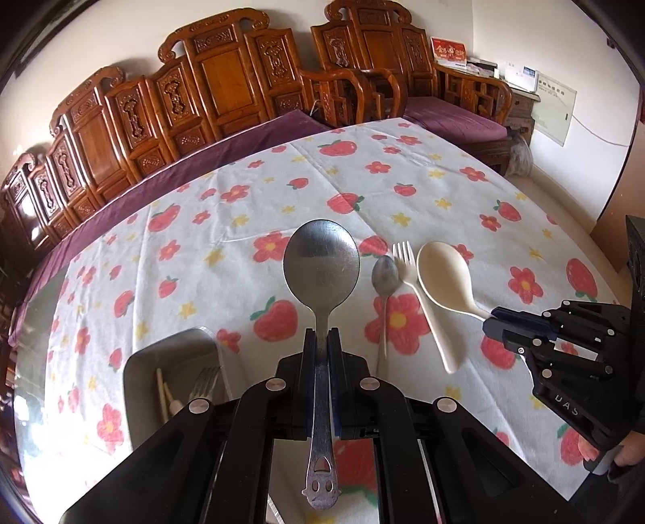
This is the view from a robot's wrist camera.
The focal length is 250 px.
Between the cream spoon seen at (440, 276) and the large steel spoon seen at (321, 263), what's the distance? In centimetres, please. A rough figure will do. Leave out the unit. 11
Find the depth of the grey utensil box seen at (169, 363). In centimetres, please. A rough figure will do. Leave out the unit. 22
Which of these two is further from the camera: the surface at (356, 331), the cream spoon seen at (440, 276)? surface at (356, 331)
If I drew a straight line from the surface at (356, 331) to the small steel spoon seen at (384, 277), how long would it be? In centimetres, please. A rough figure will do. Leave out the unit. 7
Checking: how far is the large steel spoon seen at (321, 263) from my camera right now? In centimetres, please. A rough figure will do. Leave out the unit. 13
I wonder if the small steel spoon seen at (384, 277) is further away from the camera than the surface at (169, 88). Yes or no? no
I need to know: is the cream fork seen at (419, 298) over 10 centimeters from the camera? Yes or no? yes
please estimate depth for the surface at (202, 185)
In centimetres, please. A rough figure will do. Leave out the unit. 46
